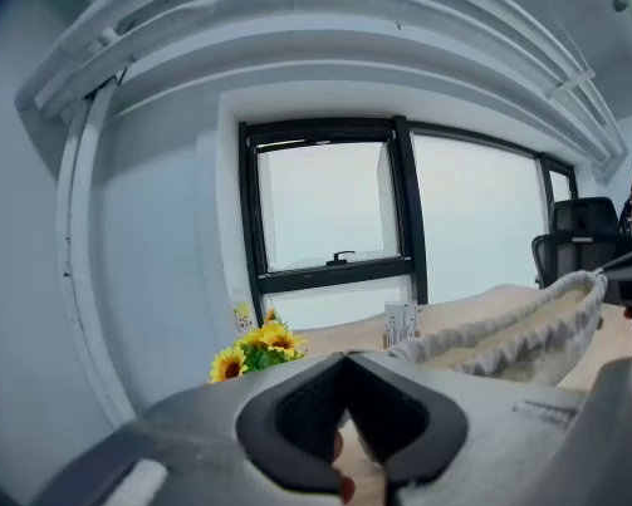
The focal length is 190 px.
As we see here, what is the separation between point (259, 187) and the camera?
1.019m

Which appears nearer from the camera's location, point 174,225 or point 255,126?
point 174,225

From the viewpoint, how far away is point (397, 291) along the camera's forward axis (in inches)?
41.47

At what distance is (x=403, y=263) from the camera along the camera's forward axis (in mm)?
994

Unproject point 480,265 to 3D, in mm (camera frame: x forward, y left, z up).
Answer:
(1023, -1123, -85)

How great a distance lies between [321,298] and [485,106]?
1.494 metres

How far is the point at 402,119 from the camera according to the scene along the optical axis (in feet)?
3.024

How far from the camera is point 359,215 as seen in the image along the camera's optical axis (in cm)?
105.7

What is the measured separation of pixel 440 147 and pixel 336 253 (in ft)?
3.242

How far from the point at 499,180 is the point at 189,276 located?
203.1 centimetres

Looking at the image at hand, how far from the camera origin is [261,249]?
1.007m

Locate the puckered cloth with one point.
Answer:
[515, 334]

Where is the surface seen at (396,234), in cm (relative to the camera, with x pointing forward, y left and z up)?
(104.9, -47.1, 11.3)

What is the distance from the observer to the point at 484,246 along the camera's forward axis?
1.021 metres

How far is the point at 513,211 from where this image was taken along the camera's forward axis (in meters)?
1.018

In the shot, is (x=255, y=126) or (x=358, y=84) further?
(x=255, y=126)

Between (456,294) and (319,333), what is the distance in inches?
38.06

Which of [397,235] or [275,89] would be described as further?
[397,235]
